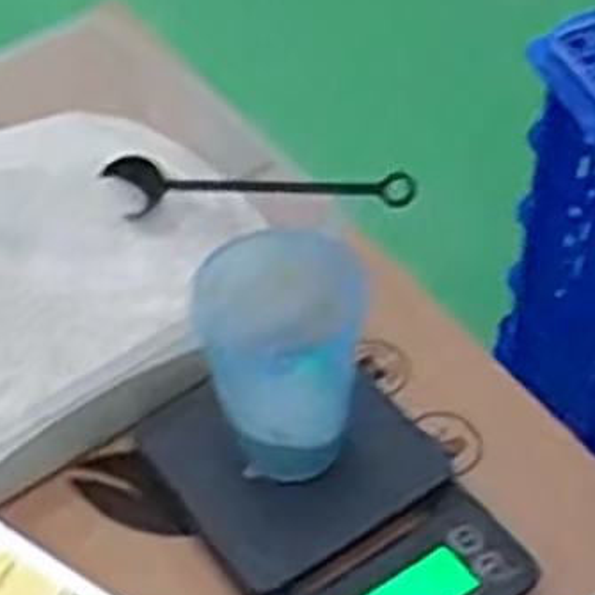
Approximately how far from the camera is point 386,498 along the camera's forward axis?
63.2cm

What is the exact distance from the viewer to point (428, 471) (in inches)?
25.15

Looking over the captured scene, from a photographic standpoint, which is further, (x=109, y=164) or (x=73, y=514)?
(x=109, y=164)

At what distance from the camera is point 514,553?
617 millimetres

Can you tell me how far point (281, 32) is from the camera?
4.039 ft

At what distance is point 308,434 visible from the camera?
0.600 meters

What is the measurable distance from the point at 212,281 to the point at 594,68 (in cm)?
47.6

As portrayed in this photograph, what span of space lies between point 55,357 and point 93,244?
94mm

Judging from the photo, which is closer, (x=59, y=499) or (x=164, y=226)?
(x=59, y=499)

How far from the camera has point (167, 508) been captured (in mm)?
649

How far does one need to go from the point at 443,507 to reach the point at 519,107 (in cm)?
61.9

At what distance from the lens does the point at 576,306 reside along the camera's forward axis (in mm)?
1067

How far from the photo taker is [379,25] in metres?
1.161

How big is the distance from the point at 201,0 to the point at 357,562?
80.7 cm

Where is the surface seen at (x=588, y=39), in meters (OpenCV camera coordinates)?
(0.229, -0.203, 0.985)

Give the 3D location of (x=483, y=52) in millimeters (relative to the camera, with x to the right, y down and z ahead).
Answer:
(170, -224, 1136)

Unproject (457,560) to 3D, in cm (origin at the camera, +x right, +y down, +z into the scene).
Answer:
(7.9, 13.1, 61.0)

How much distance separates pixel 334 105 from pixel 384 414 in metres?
0.674

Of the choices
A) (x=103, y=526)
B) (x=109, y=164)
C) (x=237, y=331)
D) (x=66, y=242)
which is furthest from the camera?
(x=109, y=164)

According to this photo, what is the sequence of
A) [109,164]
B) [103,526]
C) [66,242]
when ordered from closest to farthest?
[103,526], [66,242], [109,164]

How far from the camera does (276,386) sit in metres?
0.591

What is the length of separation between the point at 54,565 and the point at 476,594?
0.209 meters

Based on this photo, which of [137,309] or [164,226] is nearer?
[137,309]
